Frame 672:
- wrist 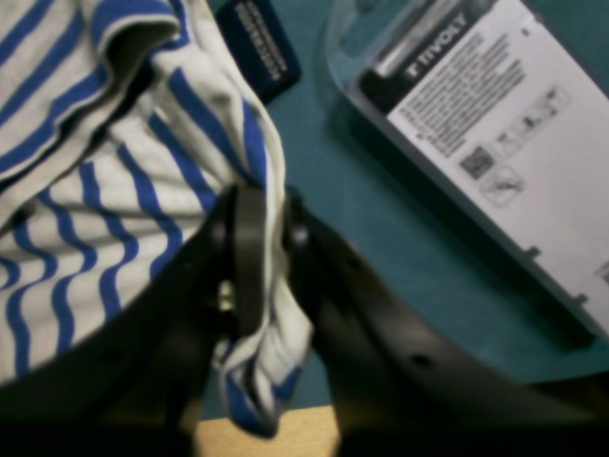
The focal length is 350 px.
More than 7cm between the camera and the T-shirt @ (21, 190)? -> yes
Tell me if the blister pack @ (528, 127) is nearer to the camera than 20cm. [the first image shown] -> yes
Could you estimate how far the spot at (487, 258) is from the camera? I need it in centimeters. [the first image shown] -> 13.8
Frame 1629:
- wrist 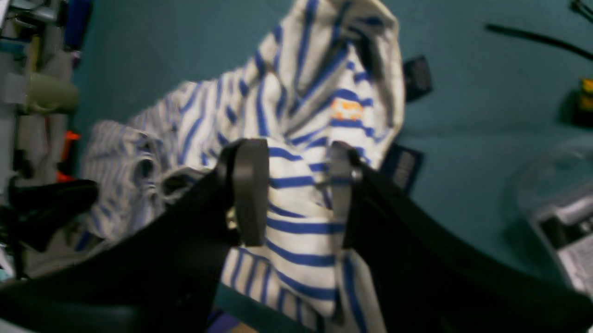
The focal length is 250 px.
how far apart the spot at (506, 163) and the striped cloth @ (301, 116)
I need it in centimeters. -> 10.8
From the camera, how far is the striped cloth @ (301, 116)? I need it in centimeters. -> 16.0
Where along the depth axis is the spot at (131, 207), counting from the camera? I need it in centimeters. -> 30.9
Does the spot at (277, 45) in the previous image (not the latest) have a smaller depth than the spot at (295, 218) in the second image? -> yes
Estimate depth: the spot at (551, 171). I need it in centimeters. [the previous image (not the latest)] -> 11.2
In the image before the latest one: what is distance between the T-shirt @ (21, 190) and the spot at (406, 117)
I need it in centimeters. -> 12.8
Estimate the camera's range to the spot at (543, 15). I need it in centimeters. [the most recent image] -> 11.2
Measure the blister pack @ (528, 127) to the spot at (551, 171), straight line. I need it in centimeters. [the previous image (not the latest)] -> 1.6
